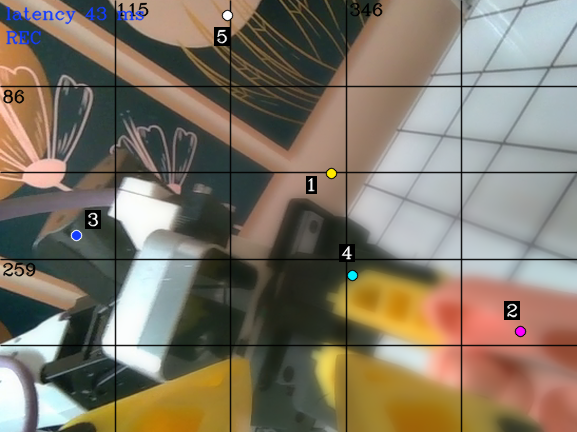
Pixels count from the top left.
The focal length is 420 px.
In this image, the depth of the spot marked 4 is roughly 15 cm.
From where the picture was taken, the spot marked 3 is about 19 cm away.
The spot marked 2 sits 10 cm from the camera.
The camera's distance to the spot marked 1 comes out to 73 cm.
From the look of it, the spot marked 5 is 61 cm from the camera.
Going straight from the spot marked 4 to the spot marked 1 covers 59 cm.
